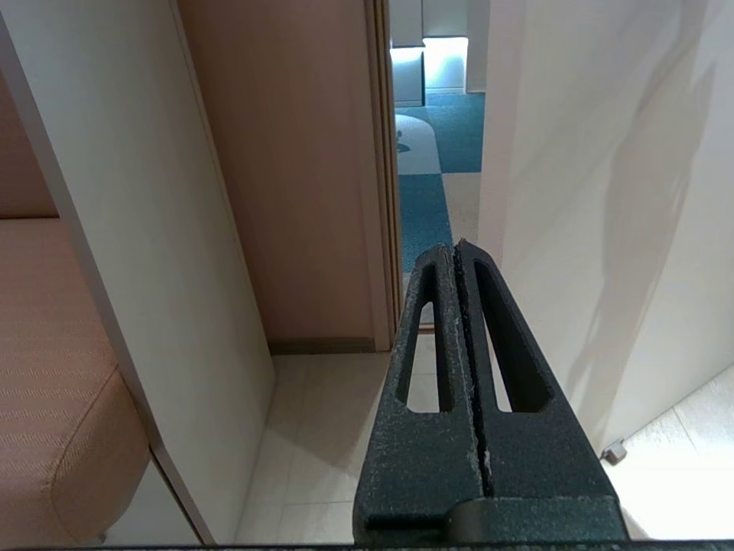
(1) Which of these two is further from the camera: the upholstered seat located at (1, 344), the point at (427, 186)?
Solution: the point at (427, 186)
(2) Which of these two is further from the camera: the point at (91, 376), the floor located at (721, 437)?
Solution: the floor located at (721, 437)
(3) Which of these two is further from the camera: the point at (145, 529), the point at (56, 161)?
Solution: the point at (145, 529)
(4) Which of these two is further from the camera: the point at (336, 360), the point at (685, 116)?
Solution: the point at (336, 360)
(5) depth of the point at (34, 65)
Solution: 50.7 cm
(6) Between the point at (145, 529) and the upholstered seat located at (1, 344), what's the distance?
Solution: 35.9 cm
